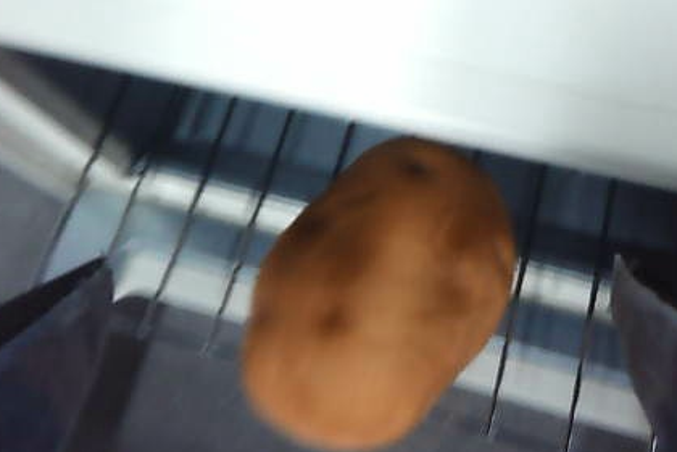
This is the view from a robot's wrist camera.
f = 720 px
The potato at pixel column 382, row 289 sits 4 cm from the gripper's fingertips.
